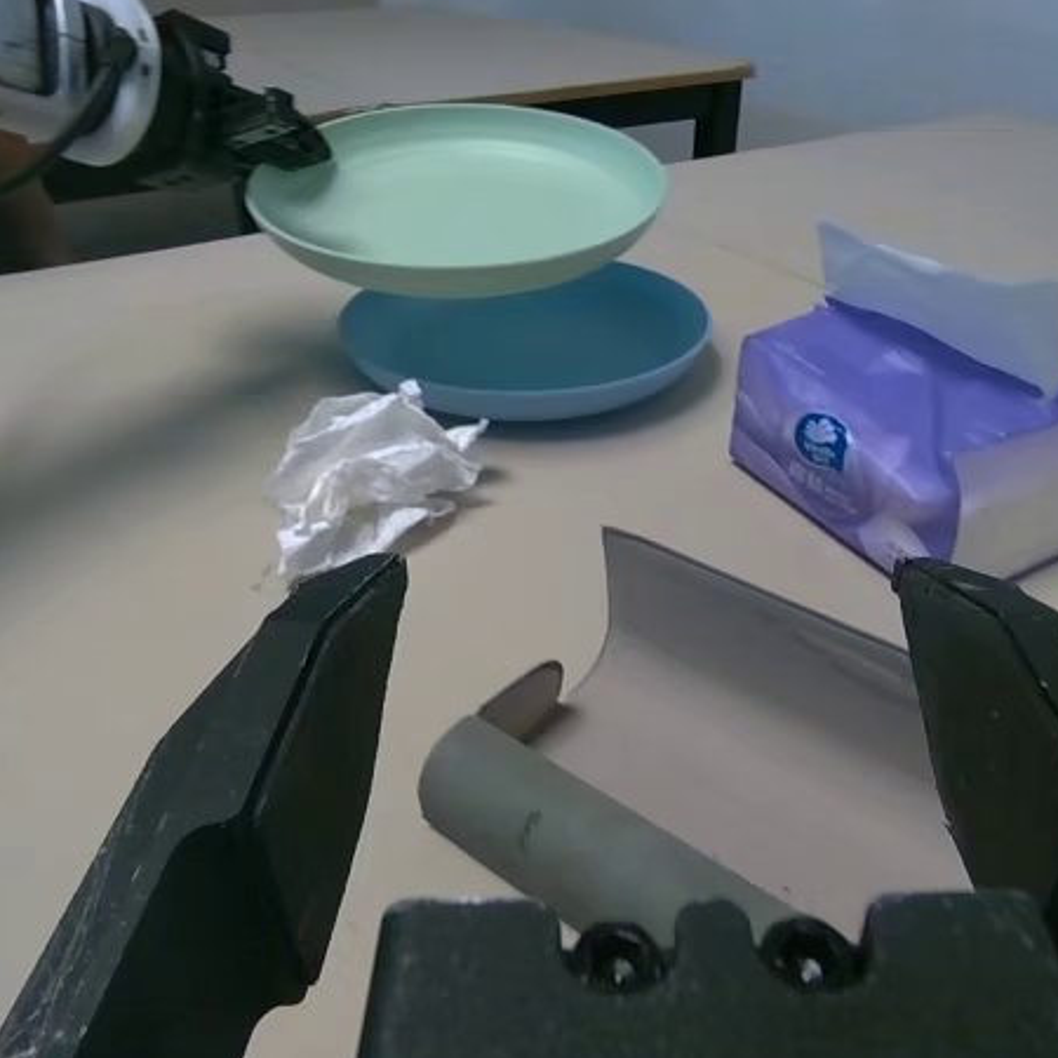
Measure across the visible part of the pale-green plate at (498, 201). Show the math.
Actual size ≈ 19.0 cm
Edge pixels: (248, 201), (661, 201)
Apparent size = 661 - 248 = 413 px
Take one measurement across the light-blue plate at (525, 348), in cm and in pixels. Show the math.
Actual size ≈ 17.5 cm
Edge pixels: (359, 367), (708, 328)
Apparent size = √((708 - 359)² + (367 - 328)²) = 351 px
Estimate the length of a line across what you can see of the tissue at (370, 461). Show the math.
Actual size ≈ 5.9 cm
Edge pixels: (350, 396), (396, 542)
Apparent size = √((396 - 350)² + (542 - 396)²) = 153 px
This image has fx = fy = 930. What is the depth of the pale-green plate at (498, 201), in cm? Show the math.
Depth = focal length · actual size / apparent size = 930 · 19.0 / 413 = 42.8 cm
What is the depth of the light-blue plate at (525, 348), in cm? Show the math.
Depth = focal length · actual size / apparent size = 930 · 17.5 / 351 = 46.4 cm
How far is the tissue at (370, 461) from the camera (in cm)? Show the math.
Depth = focal length · actual size / apparent size = 930 · 5.9 / 153 = 35.9 cm
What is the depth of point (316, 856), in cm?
9.0
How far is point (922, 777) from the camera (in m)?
0.235
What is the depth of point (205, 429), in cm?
42.2
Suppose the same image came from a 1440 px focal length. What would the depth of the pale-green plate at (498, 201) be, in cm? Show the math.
Depth = focal length · actual size / apparent size = 1440 · 19.0 / 413 = 66.2 cm
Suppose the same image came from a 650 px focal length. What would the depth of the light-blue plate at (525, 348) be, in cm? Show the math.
Depth = focal length · actual size / apparent size = 650 · 17.5 / 351 = 32.4 cm
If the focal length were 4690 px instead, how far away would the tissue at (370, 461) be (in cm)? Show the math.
Depth = focal length · actual size / apparent size = 4690 · 5.9 / 153 = 180.9 cm
